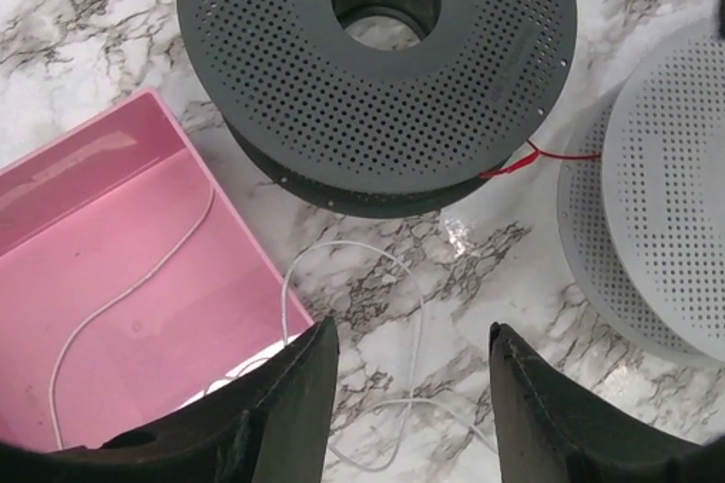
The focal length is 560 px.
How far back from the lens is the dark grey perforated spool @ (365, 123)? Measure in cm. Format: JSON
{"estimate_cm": 26.8}
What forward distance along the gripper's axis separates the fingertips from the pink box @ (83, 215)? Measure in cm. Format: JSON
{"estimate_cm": 13.3}
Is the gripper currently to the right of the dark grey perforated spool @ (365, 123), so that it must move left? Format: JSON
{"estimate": true}
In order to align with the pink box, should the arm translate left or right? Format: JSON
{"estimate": "left"}
